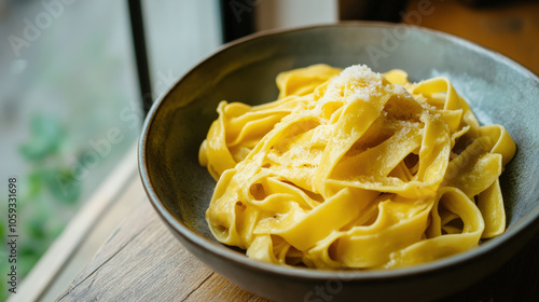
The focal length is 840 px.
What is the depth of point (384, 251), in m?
0.345
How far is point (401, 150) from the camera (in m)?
0.378
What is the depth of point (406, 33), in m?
0.470
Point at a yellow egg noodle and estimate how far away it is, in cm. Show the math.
Pixel: (355, 170)
Endpoints: (202, 164), (501, 170)
Size in pixels = √((501 - 202)² + (170 - 164)²) = 299 px
Physical size ≈ 13.5 cm
Depth = focal length · physical size / size in pixels = 840 · 13.5 / 299 = 37.9 cm
